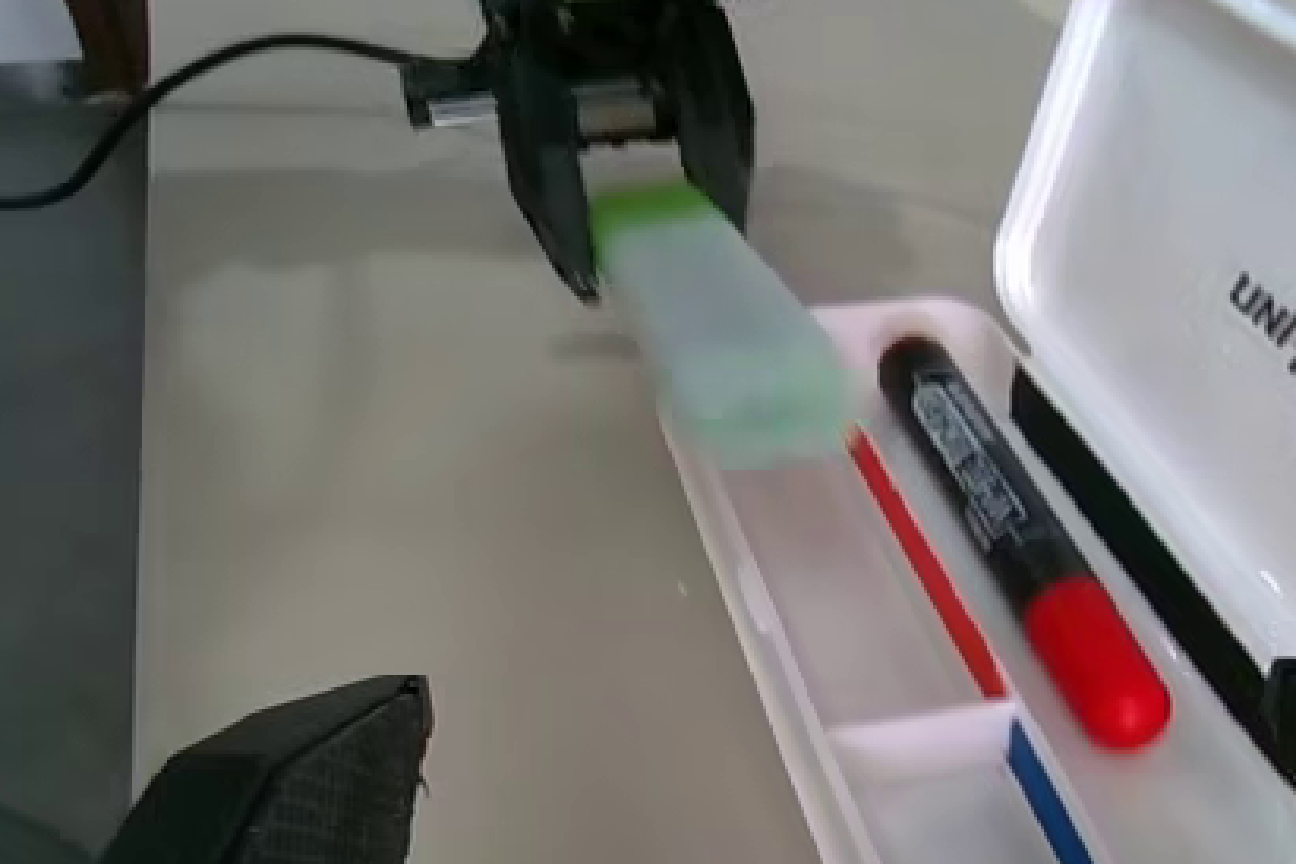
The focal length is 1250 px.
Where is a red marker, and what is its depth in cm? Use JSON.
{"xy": [1076, 629], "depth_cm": 24.2}
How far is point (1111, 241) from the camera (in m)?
0.282
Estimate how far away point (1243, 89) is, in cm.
23.7
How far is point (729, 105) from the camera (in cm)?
29.1
